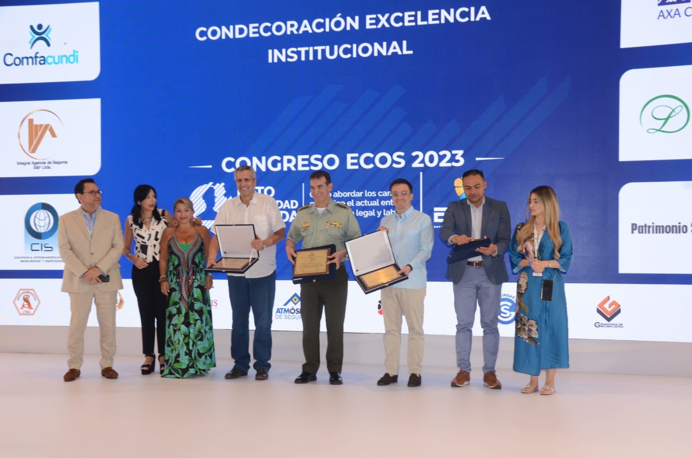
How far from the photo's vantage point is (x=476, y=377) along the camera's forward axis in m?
5.36

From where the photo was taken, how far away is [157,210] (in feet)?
18.4

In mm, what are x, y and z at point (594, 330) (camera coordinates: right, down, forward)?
(2179, 886, 5637)

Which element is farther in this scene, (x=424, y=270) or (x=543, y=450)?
(x=424, y=270)

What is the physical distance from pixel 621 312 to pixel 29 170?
614cm

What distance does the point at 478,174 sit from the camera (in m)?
4.87

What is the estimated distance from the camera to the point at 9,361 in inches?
246

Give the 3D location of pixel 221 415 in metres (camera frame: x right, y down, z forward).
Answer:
(-0.76, 1.15, 3.96)

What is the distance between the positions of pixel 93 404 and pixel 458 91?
4.00 m

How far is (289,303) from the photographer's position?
6.31 meters

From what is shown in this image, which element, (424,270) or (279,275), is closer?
(424,270)

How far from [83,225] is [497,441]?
3.67 metres

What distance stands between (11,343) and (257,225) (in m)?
3.54

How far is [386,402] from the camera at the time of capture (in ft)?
14.2

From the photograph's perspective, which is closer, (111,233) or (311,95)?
(111,233)

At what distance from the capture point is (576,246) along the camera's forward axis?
5.70m

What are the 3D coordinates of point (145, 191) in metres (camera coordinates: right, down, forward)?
(-1.70, -0.32, 5.46)

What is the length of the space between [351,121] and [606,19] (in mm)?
2408

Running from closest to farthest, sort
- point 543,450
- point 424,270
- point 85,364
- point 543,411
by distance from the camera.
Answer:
point 543,450, point 543,411, point 424,270, point 85,364

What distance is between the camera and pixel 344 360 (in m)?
6.17

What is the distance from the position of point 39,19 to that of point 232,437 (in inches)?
221

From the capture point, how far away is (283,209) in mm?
6324

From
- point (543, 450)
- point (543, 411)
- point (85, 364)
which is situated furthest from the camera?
point (85, 364)
